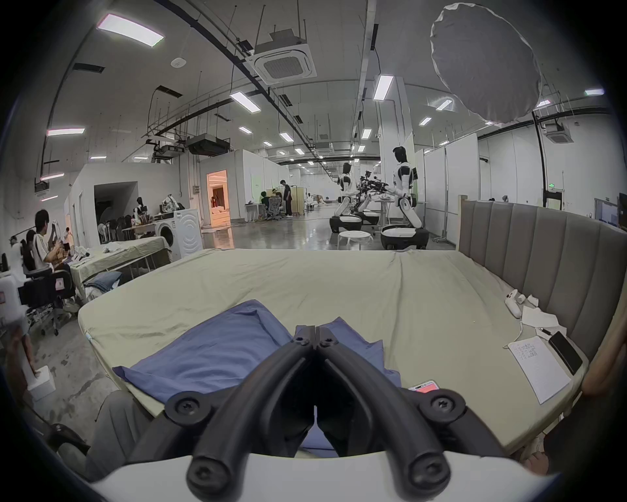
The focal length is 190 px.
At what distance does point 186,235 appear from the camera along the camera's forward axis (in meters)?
2.504

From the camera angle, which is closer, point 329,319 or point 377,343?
point 377,343

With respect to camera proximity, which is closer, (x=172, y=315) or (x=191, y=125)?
(x=172, y=315)

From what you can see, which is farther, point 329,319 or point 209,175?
point 209,175

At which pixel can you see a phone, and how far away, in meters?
(424, 387), 0.244 meters

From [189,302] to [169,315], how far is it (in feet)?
0.330

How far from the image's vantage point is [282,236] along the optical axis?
14.490 feet

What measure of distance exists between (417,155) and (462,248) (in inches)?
155.38

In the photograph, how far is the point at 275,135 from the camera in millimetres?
7614

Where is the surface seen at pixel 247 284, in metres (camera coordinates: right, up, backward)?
(-0.275, -0.141, -0.740)

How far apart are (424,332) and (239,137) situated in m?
10.202

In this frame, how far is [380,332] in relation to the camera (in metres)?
0.425

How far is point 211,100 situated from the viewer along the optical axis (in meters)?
4.671

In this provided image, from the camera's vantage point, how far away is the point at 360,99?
4.801 metres

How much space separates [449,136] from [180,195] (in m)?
13.259

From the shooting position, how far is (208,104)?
15.652 feet

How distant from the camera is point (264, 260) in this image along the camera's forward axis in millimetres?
1049

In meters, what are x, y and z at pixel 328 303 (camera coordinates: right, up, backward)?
(0.050, -0.170, -0.586)
